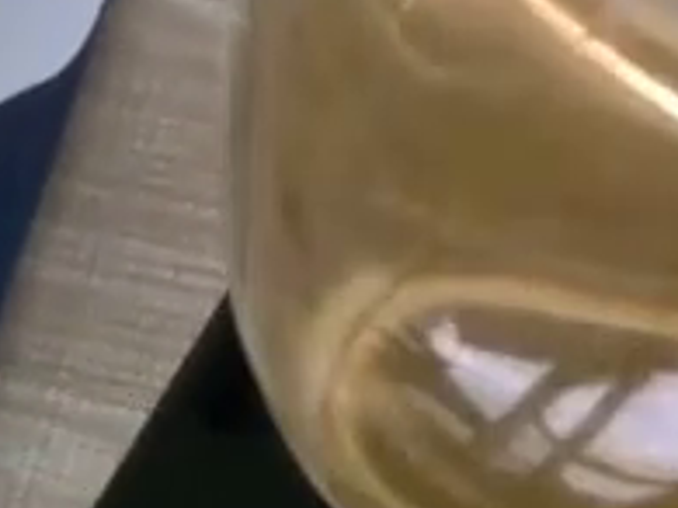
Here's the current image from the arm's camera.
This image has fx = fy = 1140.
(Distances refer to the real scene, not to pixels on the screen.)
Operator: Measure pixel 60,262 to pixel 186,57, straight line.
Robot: 3.9 centimeters
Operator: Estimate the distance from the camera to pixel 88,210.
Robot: 19.8 centimeters
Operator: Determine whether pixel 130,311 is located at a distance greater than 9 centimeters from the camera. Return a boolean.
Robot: true
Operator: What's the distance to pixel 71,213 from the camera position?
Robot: 19.8 centimeters
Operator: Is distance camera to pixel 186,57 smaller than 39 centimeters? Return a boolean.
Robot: true
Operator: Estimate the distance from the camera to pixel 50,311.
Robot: 19.6 centimeters
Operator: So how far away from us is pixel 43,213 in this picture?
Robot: 19.8 centimeters
